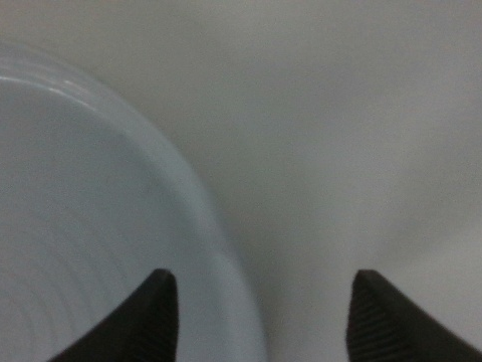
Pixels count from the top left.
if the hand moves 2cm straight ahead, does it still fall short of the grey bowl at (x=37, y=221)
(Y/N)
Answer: Y
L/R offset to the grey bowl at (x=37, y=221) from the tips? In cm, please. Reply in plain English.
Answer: 7.8cm to the left or so.
